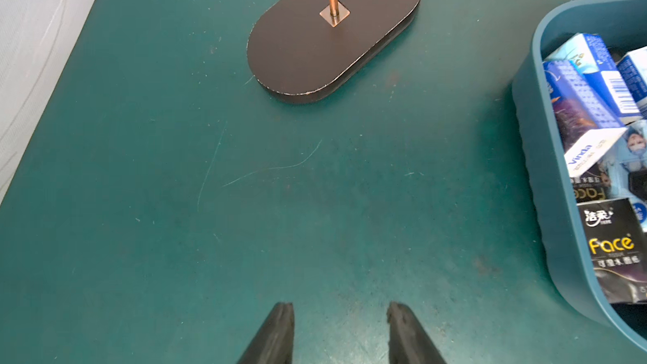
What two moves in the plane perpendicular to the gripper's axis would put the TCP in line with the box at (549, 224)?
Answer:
right 6.3 inches / down 1.8 inches
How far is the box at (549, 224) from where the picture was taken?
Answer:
8.3 inches
